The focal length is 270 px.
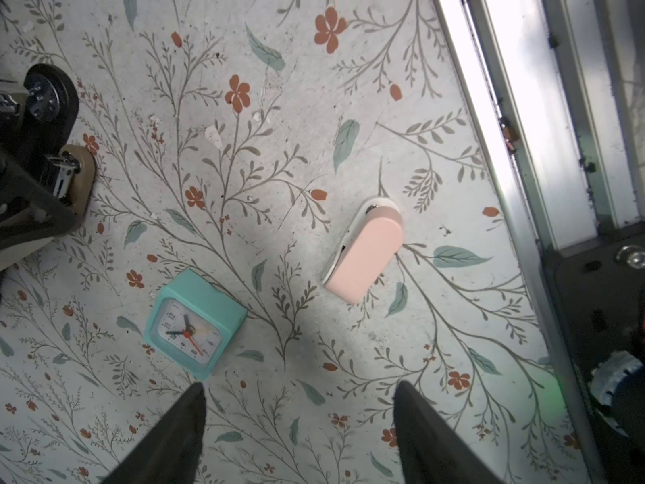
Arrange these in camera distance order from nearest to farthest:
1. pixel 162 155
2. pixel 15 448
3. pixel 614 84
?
pixel 614 84, pixel 162 155, pixel 15 448

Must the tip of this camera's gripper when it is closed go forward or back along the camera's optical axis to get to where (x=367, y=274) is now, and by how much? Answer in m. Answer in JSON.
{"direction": "forward", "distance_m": 0.065}

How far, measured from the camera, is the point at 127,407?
0.276 metres

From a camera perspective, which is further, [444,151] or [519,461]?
[519,461]

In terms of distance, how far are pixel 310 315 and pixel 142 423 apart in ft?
0.787

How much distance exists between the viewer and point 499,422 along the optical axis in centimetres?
22.2

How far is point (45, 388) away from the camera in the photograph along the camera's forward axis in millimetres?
285

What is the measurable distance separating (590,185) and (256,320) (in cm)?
23.1

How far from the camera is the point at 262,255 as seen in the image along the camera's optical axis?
0.202m

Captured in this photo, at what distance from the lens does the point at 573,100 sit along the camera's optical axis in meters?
0.156

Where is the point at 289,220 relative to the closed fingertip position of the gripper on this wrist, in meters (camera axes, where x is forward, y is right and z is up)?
(0.097, -0.015, 0.065)

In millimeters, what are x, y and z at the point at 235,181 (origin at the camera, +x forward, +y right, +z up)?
(186, -62, 40)

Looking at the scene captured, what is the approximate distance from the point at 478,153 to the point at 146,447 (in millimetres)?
193

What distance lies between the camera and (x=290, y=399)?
243mm

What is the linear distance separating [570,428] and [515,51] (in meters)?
0.245

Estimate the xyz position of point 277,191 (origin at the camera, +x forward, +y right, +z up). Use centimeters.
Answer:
(18.6, -3.2, 3.2)

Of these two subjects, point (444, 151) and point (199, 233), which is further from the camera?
point (199, 233)

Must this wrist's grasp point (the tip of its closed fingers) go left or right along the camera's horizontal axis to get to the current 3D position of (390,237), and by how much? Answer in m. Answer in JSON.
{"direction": "right", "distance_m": 0.044}

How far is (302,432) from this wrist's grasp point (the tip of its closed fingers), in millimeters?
197

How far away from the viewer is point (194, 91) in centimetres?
17.1

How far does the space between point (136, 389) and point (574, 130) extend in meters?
0.400

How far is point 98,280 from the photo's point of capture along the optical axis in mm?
228

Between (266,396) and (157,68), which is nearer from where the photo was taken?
(157,68)

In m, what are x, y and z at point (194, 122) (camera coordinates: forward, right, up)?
(0.177, -0.088, 0.076)

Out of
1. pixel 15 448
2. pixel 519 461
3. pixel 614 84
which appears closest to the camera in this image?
pixel 614 84

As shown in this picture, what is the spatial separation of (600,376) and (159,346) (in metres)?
0.307

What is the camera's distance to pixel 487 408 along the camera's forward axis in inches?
8.66
